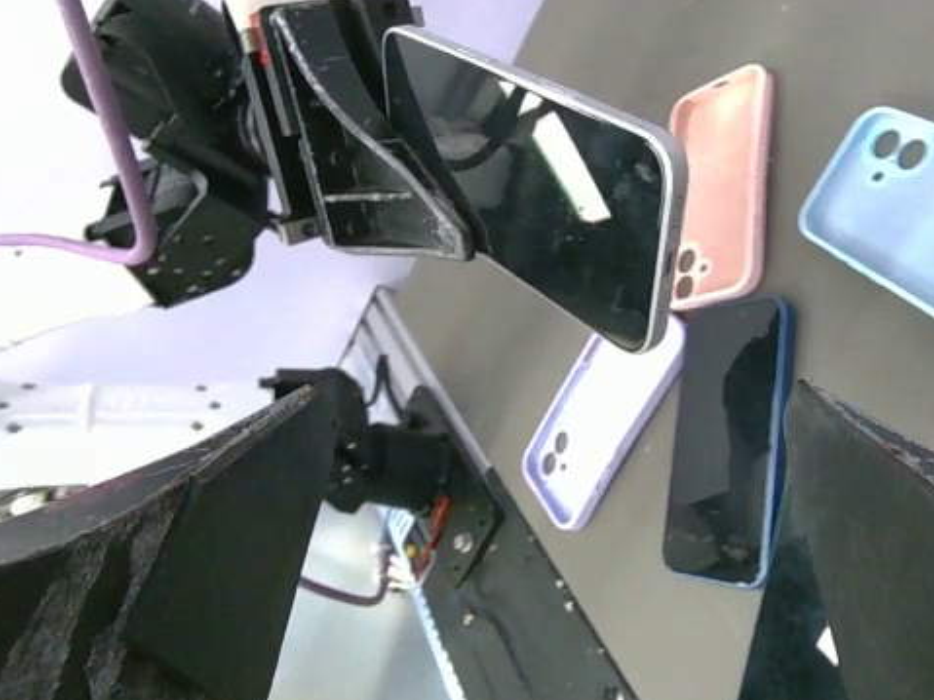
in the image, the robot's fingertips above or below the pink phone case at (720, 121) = below
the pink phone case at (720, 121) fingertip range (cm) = 37.8
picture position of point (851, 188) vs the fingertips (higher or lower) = higher
